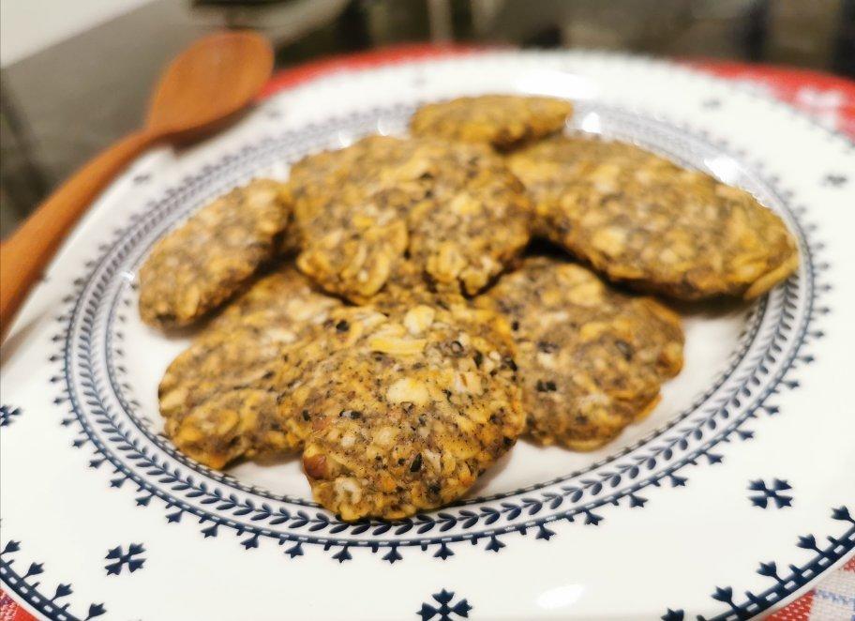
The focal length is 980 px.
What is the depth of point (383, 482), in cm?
20.7
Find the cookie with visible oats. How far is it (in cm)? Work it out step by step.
Pixel: (654, 220)
Edges: (508, 164), (792, 271)
Span in the image = √((792 − 508)² + (271 − 164)²) = 303 px
True span ≈ 7.5 cm
Depth = focal length × true span ÷ span in the image = 980 × 7.5 ÷ 303 = 24.3 cm
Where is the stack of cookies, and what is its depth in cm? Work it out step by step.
Pixel: (444, 301)
Edges: (168, 371), (777, 221)
Span in the image = √((777 − 168)² + (371 − 221)²) = 627 px
True span ≈ 15.4 cm
Depth = focal length × true span ÷ span in the image = 980 × 15.4 ÷ 627 = 24.1 cm
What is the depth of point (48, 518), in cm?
21.4
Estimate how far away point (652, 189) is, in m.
0.250
